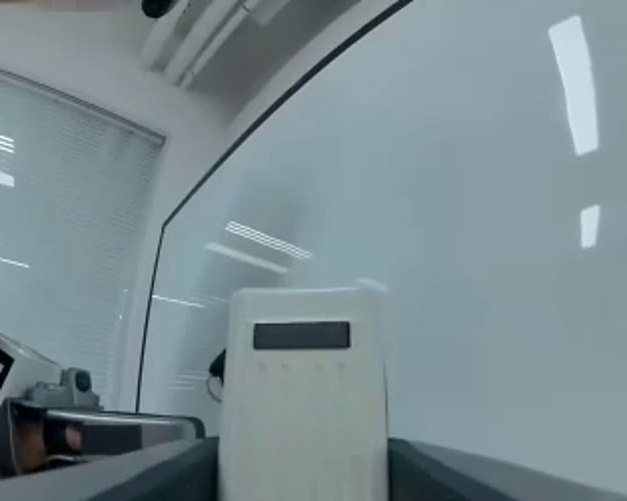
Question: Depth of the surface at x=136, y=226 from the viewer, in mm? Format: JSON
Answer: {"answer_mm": 1165}

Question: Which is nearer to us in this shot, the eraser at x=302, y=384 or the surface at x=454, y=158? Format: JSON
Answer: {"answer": "eraser at x=302, y=384"}

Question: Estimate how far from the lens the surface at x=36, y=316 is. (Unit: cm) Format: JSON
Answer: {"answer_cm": 80.4}

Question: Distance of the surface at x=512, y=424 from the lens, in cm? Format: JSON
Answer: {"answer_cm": 14.1}

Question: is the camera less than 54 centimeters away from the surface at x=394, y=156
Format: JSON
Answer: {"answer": true}

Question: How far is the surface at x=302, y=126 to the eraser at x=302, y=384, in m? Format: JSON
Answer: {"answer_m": 0.407}

